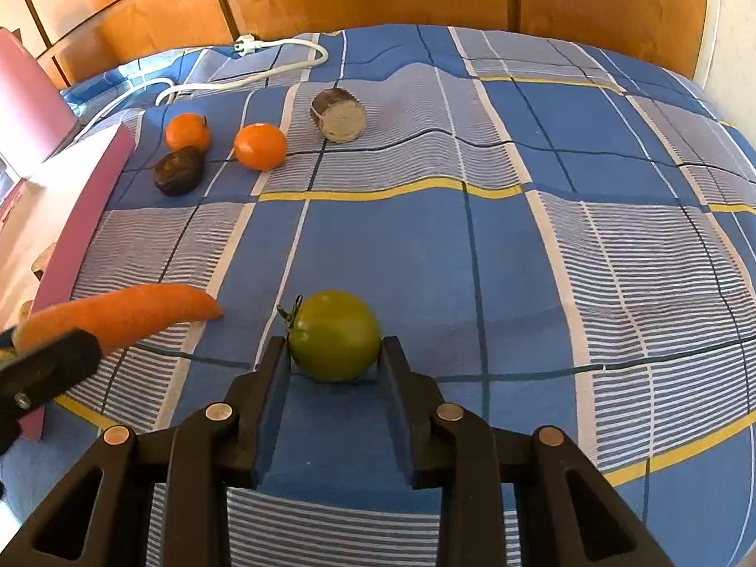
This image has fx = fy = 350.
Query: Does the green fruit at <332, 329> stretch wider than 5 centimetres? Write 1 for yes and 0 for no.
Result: 0
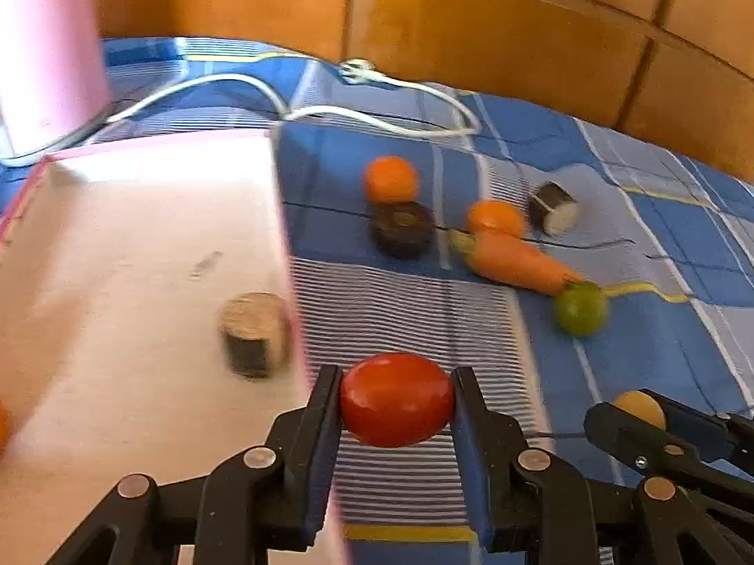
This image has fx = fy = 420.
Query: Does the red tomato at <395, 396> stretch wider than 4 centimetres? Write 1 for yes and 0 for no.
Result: 0
